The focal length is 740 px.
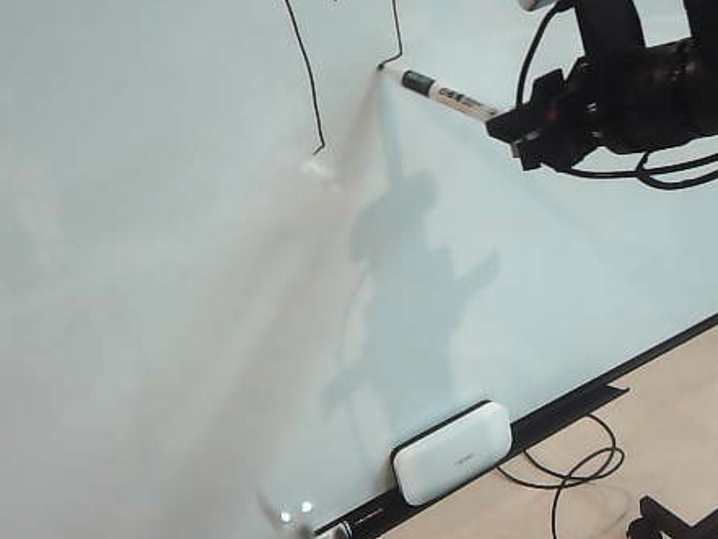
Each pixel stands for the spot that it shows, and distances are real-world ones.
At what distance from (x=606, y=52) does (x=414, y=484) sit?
17.84 inches

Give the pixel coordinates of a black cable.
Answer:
(570, 477)

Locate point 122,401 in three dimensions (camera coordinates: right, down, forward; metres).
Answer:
(-0.183, 0.103, 0.587)

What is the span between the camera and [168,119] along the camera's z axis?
1.757ft

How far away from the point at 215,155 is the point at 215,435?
0.781 feet

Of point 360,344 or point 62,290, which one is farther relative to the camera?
point 360,344

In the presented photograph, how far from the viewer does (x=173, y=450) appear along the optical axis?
0.62m

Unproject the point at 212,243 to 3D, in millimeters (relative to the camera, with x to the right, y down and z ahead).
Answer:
(-114, -20, 579)

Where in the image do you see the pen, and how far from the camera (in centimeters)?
[450,100], 55.0 centimeters

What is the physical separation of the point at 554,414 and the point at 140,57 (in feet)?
1.81

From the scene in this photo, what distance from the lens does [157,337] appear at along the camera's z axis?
583 millimetres

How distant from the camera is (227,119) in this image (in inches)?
21.81

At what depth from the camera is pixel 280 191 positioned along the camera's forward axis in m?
0.59

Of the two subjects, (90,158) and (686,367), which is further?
(686,367)

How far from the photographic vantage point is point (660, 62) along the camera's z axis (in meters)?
0.40

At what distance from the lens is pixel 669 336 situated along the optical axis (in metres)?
0.86

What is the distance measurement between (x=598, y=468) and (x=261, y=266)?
1292 millimetres

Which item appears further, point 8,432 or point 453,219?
point 453,219

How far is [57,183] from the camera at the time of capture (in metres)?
0.52
